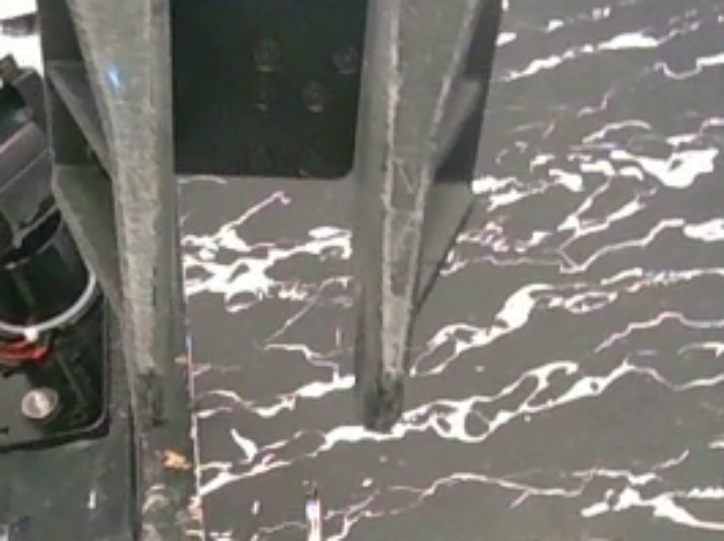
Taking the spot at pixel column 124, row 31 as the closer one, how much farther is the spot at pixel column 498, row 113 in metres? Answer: 0.521 m
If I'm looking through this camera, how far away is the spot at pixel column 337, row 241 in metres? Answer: 0.622 m
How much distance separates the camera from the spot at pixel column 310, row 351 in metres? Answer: 0.567 m
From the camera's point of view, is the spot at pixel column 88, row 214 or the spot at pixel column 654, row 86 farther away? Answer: The spot at pixel column 654, row 86
